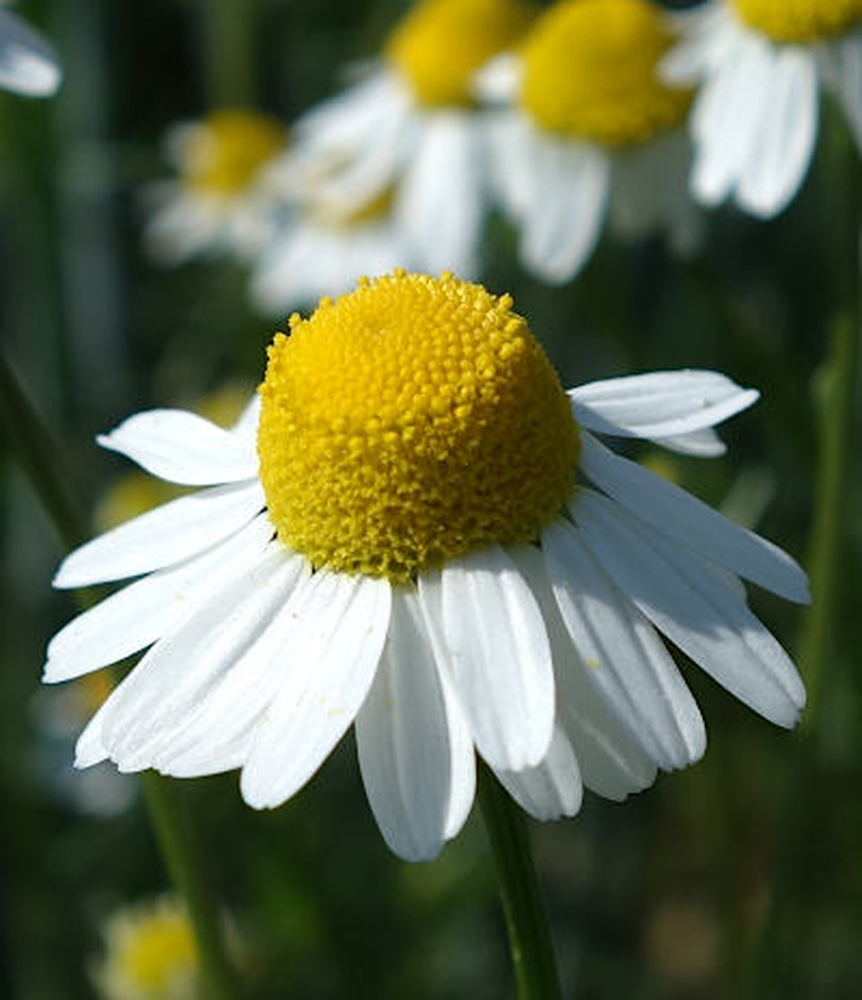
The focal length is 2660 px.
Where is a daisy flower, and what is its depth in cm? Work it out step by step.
Pixel: (427, 576)
Endpoints: (59, 582), (783, 557)
Span in pixels = √((783 - 59)² + (582 - 557)²) = 724 px
Real span ≈ 2.0 cm
Depth = focal length × real span / span in pixels = 2660 × 2.0 / 724 = 7.3 cm
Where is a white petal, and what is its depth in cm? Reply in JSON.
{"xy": [410, 740], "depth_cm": 7.1}
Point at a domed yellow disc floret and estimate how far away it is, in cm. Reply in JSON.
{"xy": [412, 427], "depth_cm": 7.4}
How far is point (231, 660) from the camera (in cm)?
7.4
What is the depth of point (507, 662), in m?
0.071
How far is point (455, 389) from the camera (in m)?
0.075
